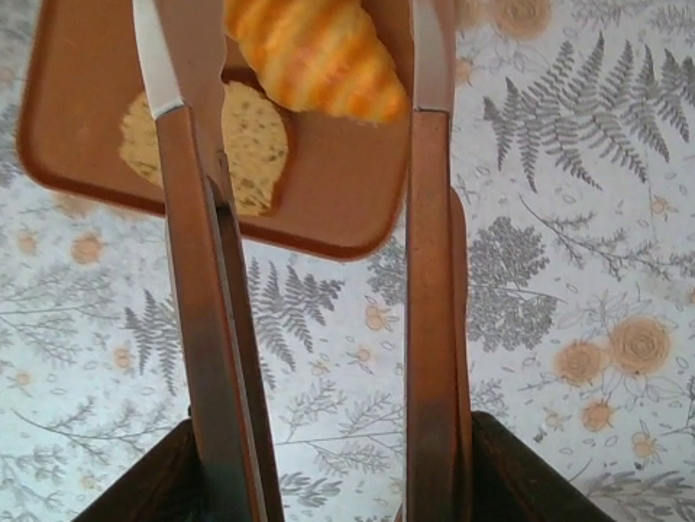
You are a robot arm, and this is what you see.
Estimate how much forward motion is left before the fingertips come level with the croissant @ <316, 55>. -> Around 27.7 centimetres to go.
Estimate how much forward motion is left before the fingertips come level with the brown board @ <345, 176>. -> Around 29.1 centimetres to go.
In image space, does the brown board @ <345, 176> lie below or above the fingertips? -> The brown board @ <345, 176> appears above the fingertips in the image.
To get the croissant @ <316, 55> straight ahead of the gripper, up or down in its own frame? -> In the gripper's frame, the vertical direction toward the croissant @ <316, 55> is up.
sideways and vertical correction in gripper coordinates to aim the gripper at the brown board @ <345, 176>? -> Go 1.1 centimetres to the right and 5.3 centimetres down.
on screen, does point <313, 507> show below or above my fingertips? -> Point <313, 507> appears below the fingertips in the camera image.
